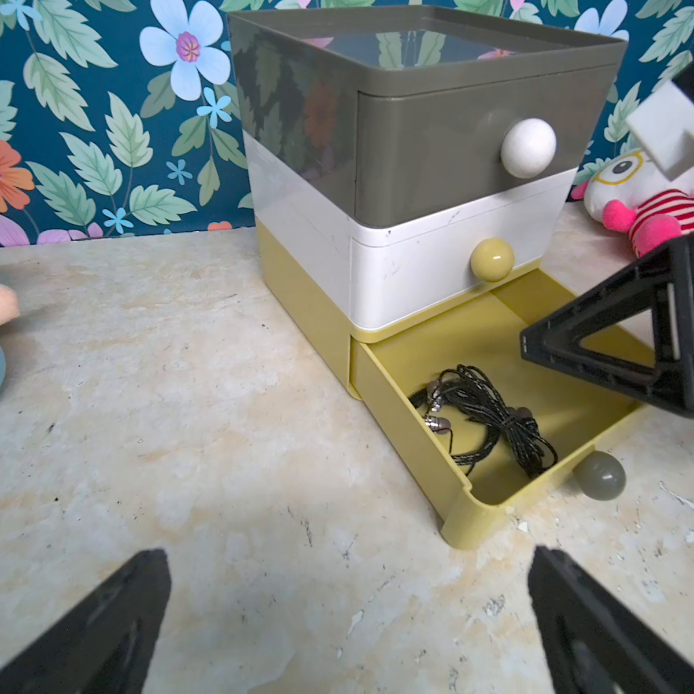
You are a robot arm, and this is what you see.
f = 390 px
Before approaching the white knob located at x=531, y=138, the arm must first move 3.7 inches right and 3.5 inches up.
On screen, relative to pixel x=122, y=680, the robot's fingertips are higher.
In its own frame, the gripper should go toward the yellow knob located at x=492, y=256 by 3.6 inches right and 0.9 inches up.
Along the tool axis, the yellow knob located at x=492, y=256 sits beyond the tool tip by 7.8 inches.
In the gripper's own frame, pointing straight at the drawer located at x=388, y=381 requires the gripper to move down.
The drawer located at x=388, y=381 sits 6.6 inches from the gripper's fingertips.
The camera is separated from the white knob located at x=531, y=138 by 8.3 inches.
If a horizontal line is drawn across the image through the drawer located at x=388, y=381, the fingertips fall below it.
